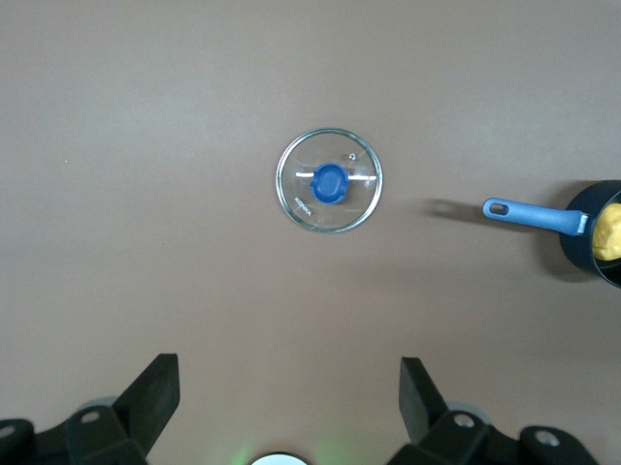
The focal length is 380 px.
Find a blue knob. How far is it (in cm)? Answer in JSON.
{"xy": [331, 178], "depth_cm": 56.2}
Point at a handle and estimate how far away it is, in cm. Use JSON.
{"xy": [568, 222], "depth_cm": 54.8}
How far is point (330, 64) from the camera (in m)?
0.589
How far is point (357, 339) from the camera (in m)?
0.674
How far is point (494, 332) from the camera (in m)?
0.670
